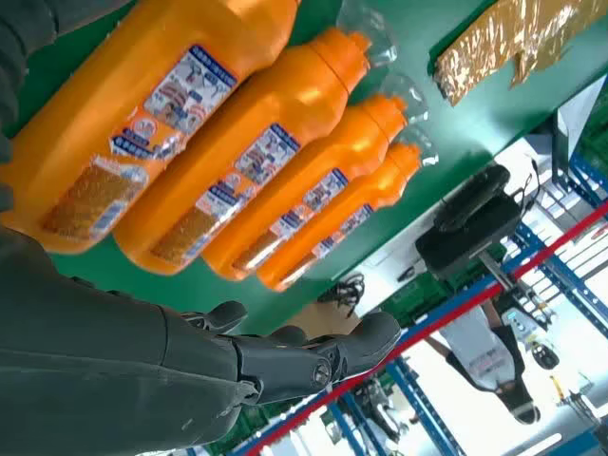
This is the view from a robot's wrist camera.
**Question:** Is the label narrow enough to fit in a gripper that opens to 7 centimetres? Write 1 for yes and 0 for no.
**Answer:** 1

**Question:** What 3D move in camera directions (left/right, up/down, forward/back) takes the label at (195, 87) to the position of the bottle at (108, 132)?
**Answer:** Left 5.3 centimetres / down 3.0 centimetres / back 0.5 centimetres

